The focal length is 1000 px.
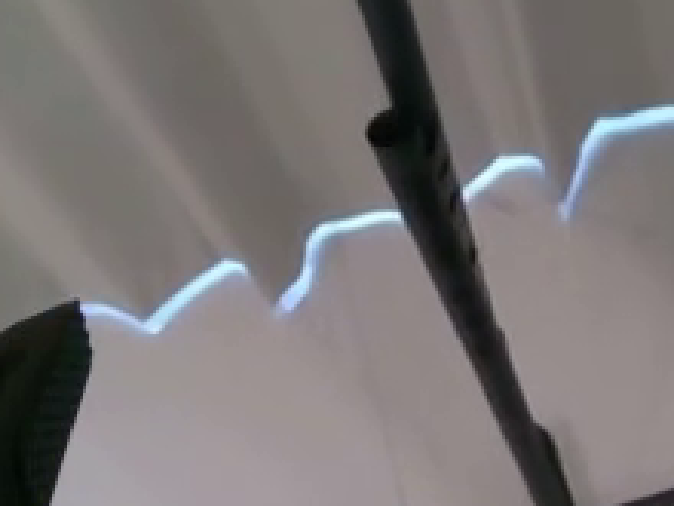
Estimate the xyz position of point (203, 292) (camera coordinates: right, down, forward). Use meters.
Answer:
(-0.186, 0.059, 1.426)

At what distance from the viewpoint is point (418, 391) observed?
4.073 feet

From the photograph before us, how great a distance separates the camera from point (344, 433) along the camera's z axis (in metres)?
1.236

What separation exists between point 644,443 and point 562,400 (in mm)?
111

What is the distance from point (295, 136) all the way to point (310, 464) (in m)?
0.412

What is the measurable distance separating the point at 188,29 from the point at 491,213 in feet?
1.572

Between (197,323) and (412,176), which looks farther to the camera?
(197,323)

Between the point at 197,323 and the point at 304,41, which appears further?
the point at 197,323

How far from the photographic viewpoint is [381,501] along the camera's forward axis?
1167 mm

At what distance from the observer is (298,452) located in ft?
4.060

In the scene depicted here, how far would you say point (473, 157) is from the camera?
4.444 ft

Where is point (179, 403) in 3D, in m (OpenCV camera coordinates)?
(-0.209, 0.203, 1.336)

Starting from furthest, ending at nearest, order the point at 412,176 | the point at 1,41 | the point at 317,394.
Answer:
the point at 317,394 > the point at 1,41 > the point at 412,176

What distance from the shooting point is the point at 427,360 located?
1263 mm

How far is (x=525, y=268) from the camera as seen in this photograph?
1298mm

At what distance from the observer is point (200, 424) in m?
1.306

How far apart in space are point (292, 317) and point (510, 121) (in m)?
0.388

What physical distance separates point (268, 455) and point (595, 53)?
649 millimetres

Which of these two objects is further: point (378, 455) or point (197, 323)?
point (197, 323)

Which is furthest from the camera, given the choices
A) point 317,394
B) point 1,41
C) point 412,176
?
point 317,394

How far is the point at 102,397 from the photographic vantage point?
4.472 feet

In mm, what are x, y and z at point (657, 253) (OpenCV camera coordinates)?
(406, 1, 1250)

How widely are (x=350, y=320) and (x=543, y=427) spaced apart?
0.312 metres
